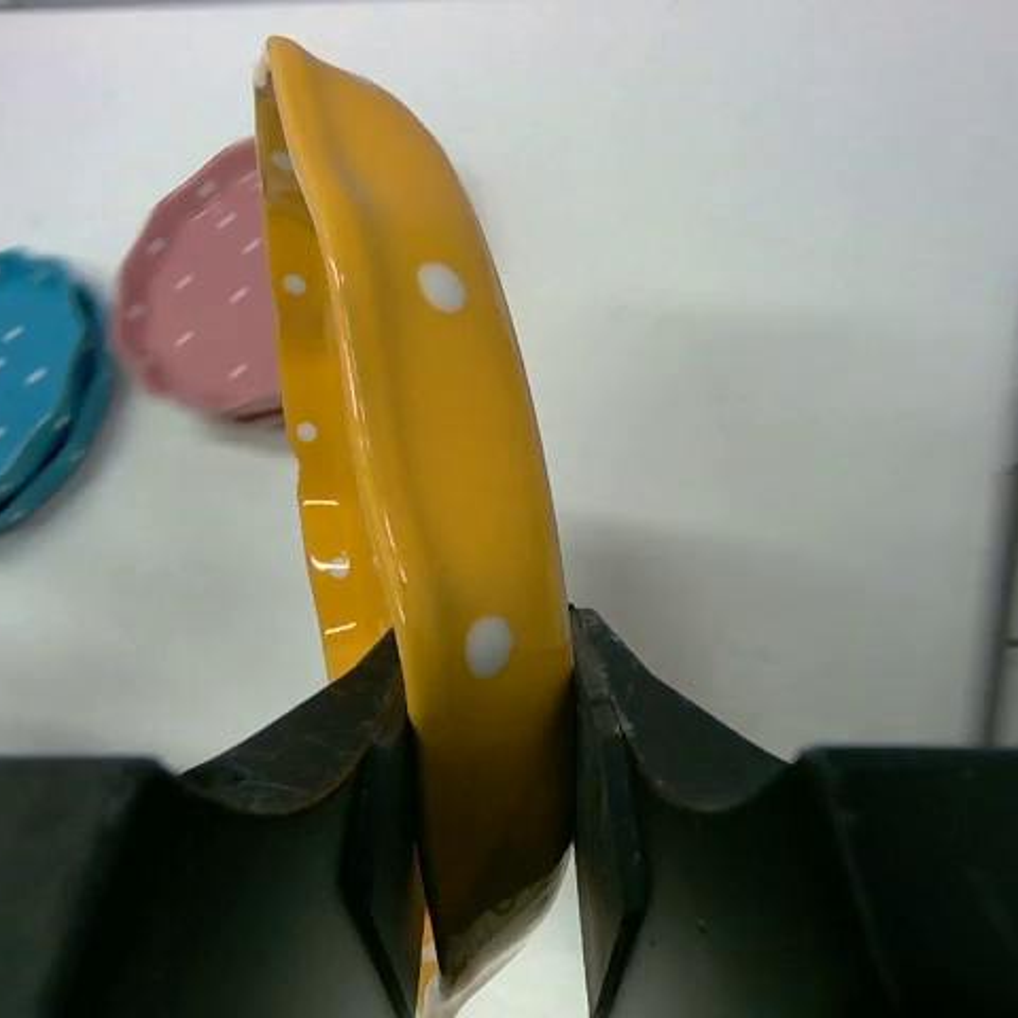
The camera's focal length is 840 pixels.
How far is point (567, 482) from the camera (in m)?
0.396
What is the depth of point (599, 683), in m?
0.102
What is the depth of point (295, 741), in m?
0.084
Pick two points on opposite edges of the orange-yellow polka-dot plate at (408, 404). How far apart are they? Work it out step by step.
Physical size ≈ 12.8 cm
Edge pixels: (348, 75), (502, 946)
Apparent size = √((502 − 348)² + (946 − 75)²) = 885 px
